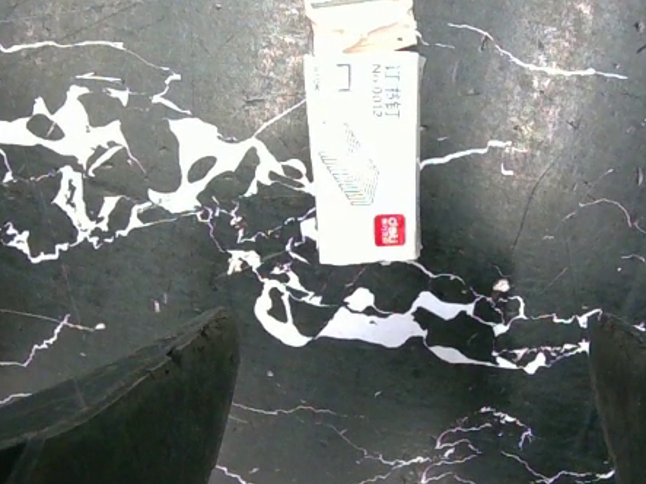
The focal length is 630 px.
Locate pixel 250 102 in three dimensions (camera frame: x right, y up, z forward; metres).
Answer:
(-0.019, 0.039, 0.182)

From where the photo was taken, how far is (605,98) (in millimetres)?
175

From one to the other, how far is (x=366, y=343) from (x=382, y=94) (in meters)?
0.077

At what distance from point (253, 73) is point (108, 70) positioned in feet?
0.127

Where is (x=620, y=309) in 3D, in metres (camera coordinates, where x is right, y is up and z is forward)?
(0.094, -0.021, 0.187)

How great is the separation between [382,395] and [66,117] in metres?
0.122

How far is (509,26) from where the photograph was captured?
0.173 metres

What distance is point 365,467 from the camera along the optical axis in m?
0.202

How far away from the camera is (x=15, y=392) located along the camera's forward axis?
20.3 centimetres

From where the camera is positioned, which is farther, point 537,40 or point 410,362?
point 410,362

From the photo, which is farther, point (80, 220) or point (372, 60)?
point (80, 220)

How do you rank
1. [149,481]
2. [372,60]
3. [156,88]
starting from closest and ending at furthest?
[149,481] → [372,60] → [156,88]

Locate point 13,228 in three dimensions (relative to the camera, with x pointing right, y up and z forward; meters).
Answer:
(-0.086, 0.004, 0.193)

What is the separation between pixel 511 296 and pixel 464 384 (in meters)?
0.032

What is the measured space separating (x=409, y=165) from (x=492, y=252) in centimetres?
4.4

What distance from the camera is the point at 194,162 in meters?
0.186

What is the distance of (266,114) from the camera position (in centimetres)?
18.2

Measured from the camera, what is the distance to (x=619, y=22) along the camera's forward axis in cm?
17.0

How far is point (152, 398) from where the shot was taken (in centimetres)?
10.8

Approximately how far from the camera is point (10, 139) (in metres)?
0.188

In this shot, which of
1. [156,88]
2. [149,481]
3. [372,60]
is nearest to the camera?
[149,481]

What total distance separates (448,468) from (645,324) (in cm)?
7.9

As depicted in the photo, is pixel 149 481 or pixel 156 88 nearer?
pixel 149 481
